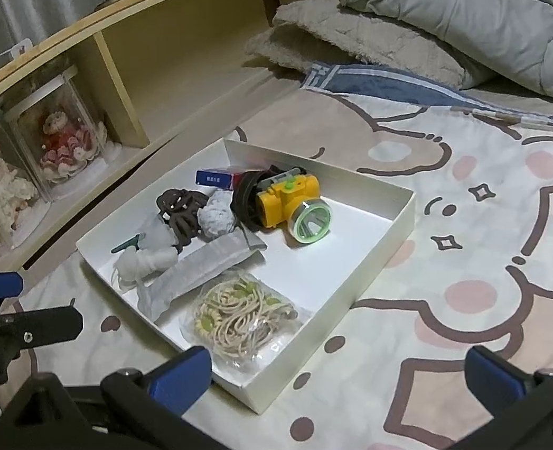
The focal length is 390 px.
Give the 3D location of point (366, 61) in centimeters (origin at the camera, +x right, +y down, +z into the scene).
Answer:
(15.9, -30.8, 67.9)

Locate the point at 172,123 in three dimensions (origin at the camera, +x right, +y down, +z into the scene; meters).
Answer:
(-0.220, -0.211, 0.789)

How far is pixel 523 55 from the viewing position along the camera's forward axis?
1.790 feet

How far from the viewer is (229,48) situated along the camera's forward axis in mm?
1085

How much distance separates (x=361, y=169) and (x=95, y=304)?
1.265 feet

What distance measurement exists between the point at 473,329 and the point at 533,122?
33.2 centimetres

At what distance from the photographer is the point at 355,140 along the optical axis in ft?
1.894

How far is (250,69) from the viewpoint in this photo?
0.936 metres

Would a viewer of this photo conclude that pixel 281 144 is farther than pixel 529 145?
Yes

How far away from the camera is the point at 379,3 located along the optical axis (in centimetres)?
63.8

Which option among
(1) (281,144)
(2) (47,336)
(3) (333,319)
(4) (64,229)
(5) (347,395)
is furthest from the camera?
(4) (64,229)

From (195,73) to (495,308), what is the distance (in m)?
0.977

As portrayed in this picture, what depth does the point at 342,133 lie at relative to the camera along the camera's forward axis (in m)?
0.599

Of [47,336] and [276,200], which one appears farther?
[276,200]

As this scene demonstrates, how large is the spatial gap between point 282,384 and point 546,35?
2.313 feet

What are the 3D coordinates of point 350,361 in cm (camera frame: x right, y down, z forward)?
(5.9, 11.2, 30.6)

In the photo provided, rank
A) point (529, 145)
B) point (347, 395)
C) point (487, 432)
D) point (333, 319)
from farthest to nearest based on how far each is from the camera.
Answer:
point (529, 145)
point (333, 319)
point (347, 395)
point (487, 432)

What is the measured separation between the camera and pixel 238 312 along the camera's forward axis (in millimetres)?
344

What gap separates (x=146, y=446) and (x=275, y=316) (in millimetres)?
285

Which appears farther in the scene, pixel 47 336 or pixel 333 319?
pixel 333 319

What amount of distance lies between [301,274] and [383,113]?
13.33 inches

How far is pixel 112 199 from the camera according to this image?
673 millimetres

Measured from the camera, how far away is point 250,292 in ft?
1.186
